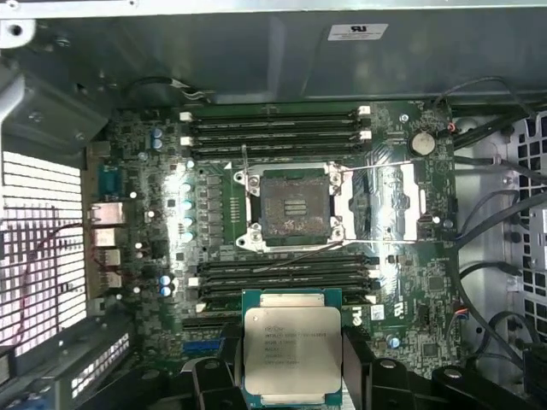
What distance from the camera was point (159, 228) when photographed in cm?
29.2

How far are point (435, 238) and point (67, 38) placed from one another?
0.982ft

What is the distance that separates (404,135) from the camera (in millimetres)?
298

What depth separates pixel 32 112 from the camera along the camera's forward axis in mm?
173

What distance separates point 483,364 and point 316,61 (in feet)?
0.994

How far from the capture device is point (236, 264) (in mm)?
291

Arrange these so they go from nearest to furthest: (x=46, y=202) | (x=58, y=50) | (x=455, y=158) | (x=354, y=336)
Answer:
(x=354, y=336) → (x=58, y=50) → (x=46, y=202) → (x=455, y=158)

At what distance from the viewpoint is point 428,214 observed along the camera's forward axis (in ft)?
0.937

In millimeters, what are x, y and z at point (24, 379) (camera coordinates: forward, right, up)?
(180, -134, -92)

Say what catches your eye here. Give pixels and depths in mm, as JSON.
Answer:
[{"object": "cpu", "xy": [291, 354], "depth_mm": 144}, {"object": "socket", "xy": [295, 209], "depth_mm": 292}]

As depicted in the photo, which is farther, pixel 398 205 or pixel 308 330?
pixel 398 205

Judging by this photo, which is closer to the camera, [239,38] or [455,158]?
[239,38]

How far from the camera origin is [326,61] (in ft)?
0.732

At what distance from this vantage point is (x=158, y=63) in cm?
21.8

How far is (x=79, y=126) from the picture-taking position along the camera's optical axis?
22.0 cm

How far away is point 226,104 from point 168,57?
89 mm

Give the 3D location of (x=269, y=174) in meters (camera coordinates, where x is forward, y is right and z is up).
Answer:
(0.293, -0.003, 0.030)

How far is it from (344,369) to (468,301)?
20.4 cm
